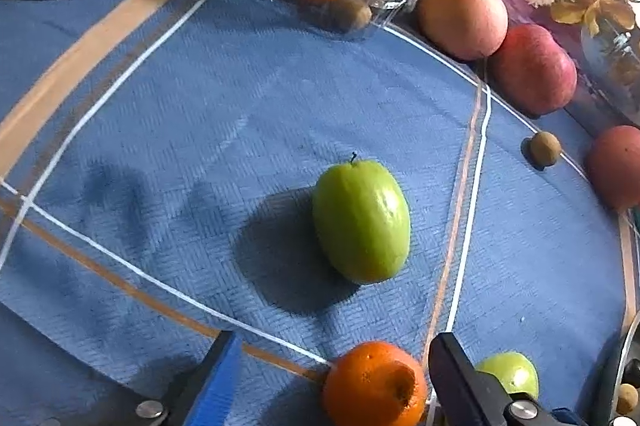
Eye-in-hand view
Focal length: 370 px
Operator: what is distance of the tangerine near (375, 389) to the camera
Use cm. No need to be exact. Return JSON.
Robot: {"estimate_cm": 12}
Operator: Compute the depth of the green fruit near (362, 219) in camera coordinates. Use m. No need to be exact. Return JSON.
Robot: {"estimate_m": 0.13}
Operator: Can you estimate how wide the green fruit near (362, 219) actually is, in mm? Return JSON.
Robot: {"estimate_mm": 37}
